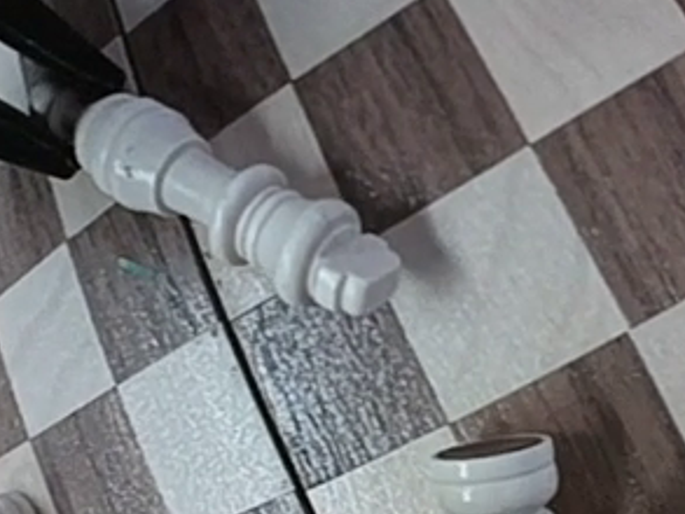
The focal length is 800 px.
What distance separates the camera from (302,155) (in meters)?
0.130

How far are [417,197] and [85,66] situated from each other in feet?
0.203

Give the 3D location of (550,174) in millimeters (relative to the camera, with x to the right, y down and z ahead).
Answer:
(30, -12, 111)

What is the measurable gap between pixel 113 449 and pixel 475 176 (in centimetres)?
8.5

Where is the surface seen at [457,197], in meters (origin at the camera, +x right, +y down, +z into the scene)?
(0.017, -0.009, 0.118)

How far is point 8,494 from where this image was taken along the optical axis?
15.7cm

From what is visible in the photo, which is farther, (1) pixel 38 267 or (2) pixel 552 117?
(1) pixel 38 267

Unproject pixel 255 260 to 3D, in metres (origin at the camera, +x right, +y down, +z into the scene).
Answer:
(-0.012, 0.001, 0.115)

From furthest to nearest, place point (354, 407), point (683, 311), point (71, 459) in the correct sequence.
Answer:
point (71, 459), point (354, 407), point (683, 311)

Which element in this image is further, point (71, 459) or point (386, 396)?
point (71, 459)

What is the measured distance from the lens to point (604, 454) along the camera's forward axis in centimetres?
10.6

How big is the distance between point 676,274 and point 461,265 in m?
0.031

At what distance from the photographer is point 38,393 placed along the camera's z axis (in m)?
0.156

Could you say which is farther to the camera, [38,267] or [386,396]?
[38,267]

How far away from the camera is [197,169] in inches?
4.76

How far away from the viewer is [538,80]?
113mm

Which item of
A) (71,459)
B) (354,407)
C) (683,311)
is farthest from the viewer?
(71,459)

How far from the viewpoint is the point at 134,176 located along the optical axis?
0.124m

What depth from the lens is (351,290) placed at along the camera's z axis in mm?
108

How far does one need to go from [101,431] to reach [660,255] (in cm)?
10.6

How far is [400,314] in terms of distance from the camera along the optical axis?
120 mm

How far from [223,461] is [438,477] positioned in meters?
0.046

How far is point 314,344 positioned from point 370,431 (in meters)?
0.016
